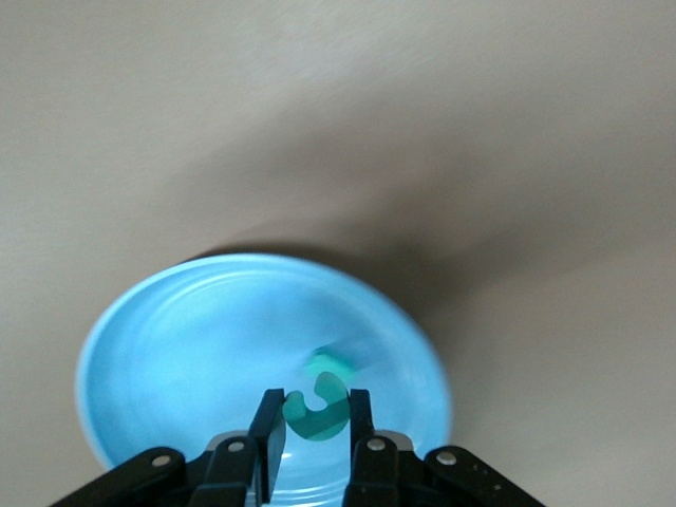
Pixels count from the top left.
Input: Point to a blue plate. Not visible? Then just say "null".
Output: (190, 348)
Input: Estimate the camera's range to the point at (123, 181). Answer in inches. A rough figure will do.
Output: 8 inches.
